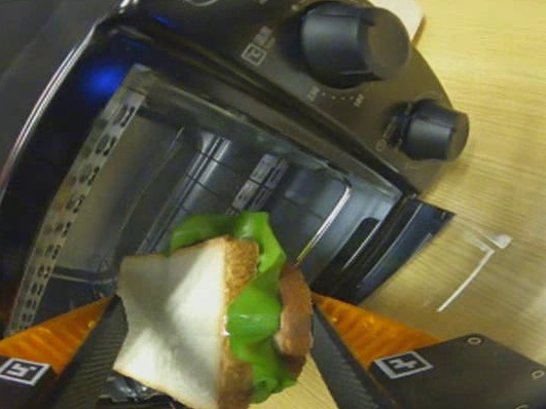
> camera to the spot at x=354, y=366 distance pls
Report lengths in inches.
3.6 inches.
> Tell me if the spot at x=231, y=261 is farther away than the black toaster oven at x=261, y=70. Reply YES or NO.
YES.
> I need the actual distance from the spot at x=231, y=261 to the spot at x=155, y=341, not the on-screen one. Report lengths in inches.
2.7 inches.
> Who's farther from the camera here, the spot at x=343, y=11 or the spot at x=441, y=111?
The spot at x=441, y=111.
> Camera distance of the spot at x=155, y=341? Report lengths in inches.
5.8 inches.
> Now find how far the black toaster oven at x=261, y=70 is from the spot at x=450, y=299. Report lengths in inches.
6.1 inches.
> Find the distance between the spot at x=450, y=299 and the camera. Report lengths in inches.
6.1 inches.
